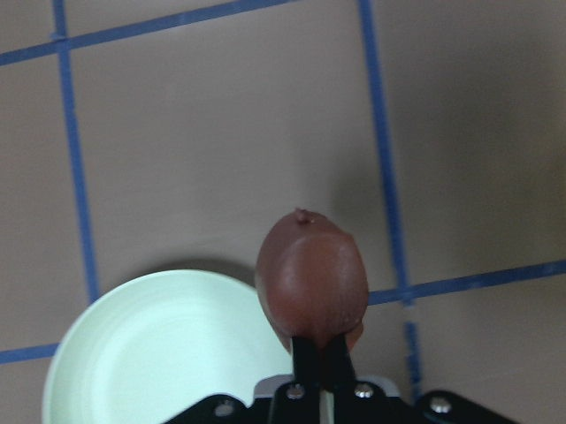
Q: Which is at a greater distance from the camera, the point at 324,234 or the point at 272,19?
A: point at 272,19
Q: For this image, determine the depth of the point at 195,159. Measure in centimeters. Just the number.
A: 34.0
Q: How far is the point at 195,159 located from the point at 272,19? Measure in centimeters. Just the number.
A: 13.3
Q: distance the point at 324,234 and the point at 171,224
Measure in centimeters. Just the number.
A: 20.3
Q: What's the depth of the point at 171,224 in this frame? Measure in centimeters. Just the number.
A: 33.8
Q: Calculate the distance from the point at 382,80 to the point at 548,102. Measure in centimeters. Just the number.
A: 13.1
Q: depth of the point at 382,80
Measure in centimeters. Just the number.
A: 33.4
Q: Tell me the distance from the viewpoint to the point at 548,102. Measure in centimeters. Just the number.
A: 32.2
